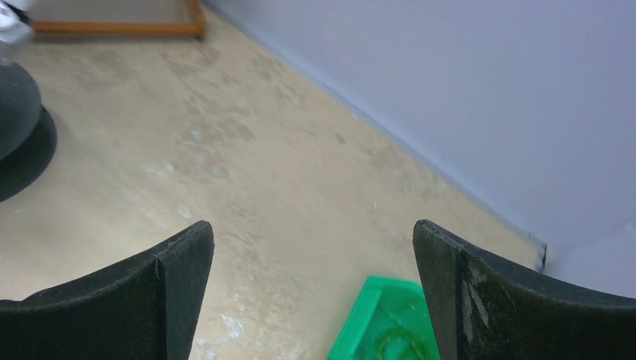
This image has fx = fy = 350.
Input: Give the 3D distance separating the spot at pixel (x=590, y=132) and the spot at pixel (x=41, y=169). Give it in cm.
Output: 73.8 cm
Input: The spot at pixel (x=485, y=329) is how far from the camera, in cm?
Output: 8.7 cm
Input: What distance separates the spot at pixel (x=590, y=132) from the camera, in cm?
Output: 50.3 cm
